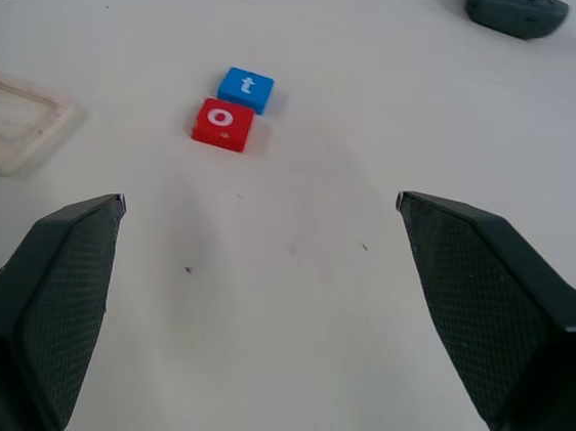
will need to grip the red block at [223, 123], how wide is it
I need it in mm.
30
